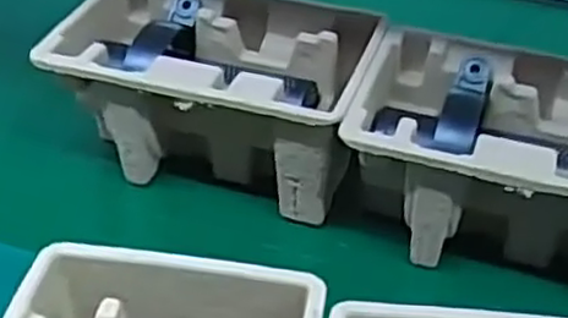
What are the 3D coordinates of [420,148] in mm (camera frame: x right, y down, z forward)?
(82, -6, 494)

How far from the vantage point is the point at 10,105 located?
1640 millimetres

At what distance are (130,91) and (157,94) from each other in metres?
0.025

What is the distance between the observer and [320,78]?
0.603 metres

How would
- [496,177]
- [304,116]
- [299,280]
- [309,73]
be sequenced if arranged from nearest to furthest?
[299,280], [496,177], [304,116], [309,73]

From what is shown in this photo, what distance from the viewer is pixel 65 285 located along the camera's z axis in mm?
424

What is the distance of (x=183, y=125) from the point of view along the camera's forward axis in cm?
59.2

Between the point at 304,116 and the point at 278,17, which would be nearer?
the point at 304,116

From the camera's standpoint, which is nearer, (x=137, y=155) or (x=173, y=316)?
(x=173, y=316)

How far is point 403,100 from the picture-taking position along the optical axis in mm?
615

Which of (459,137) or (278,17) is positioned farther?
(278,17)

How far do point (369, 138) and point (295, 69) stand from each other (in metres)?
0.127

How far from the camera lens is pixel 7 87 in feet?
5.319

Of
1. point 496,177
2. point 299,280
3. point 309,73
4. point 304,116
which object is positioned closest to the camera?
point 299,280

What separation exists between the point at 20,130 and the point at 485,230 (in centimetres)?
127.4

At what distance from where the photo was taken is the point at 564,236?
0.543m

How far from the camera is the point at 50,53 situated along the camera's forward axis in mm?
572

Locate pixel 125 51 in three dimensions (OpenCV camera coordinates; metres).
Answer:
(-0.112, -0.076, 0.591)

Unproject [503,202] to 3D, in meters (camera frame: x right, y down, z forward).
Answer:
(0.146, 0.029, 0.545)

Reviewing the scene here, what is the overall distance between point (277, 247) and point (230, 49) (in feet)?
0.497

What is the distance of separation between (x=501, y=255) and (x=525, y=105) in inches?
4.14

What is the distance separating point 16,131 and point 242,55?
113.1cm

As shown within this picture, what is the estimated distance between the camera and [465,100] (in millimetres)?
541
